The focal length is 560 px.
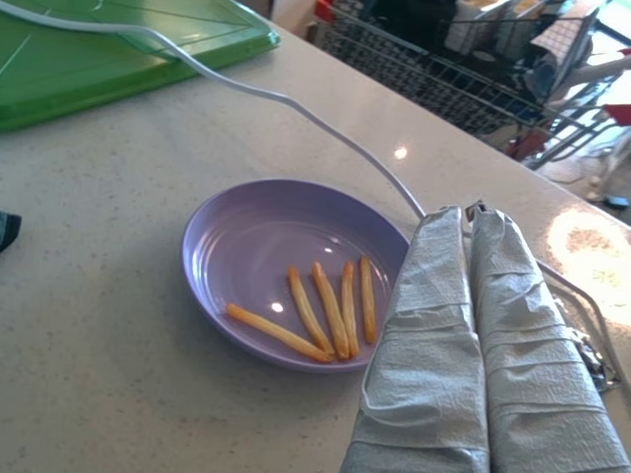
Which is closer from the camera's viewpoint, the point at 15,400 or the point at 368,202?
the point at 15,400

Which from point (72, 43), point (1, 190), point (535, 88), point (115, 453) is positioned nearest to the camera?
point (115, 453)

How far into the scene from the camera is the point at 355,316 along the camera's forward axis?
1.502ft

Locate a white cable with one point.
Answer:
(325, 126)

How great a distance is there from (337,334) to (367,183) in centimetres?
21.4

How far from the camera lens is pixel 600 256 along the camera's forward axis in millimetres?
633

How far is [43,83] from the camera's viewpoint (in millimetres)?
524

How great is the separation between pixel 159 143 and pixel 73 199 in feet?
0.340

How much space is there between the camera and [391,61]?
1.205 metres

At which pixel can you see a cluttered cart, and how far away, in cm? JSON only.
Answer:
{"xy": [476, 38], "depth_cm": 112.3}

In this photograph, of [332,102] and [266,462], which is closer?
[266,462]

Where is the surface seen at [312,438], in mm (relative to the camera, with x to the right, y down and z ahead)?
(-2, 137, 382)

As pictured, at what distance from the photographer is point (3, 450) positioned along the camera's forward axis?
1.083ft

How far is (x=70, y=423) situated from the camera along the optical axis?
1.145 feet

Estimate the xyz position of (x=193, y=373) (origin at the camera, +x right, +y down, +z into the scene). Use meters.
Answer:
(-0.080, 0.092, 0.392)

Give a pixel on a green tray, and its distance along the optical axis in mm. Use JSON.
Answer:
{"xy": [41, 30], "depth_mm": 574}

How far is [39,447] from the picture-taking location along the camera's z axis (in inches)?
13.17

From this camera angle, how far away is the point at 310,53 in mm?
760
